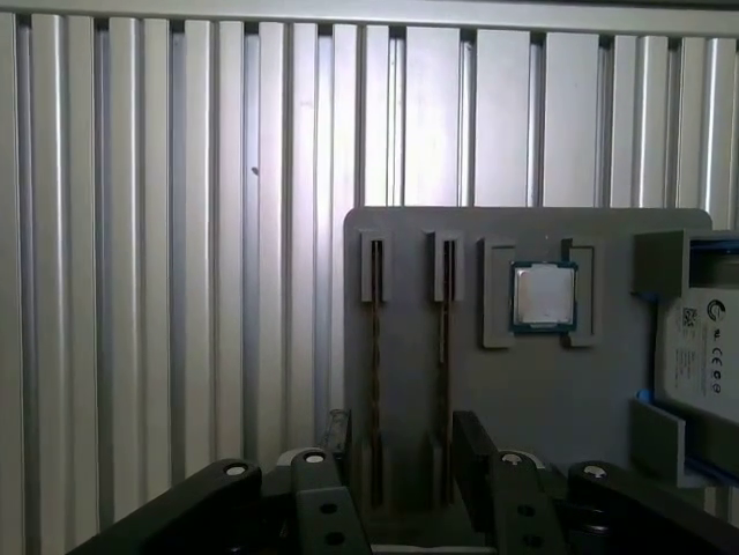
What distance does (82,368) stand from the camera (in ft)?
0.816

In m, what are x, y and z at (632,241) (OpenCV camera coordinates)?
(0.144, -0.023, 0.250)

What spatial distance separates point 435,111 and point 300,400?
6.97 inches

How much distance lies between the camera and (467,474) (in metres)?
0.126

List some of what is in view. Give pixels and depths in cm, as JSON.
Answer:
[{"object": "ram", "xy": [445, 370], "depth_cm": 24.7}, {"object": "square chip", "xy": [543, 295], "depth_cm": 23.8}]

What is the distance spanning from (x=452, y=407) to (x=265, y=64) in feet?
0.695

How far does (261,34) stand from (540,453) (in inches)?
10.92

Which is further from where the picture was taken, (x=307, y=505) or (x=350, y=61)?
(x=350, y=61)

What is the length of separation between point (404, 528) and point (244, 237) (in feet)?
0.604

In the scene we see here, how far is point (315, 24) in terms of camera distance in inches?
9.74

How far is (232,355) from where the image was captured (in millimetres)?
252

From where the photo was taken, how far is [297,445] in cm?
25.3

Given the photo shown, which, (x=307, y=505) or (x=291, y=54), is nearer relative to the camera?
(x=307, y=505)

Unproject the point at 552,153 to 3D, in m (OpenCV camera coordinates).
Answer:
(0.102, -0.073, 0.255)

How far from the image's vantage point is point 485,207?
24.7 centimetres

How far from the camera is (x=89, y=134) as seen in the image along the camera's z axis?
0.245 metres

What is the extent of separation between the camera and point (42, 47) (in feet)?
0.792
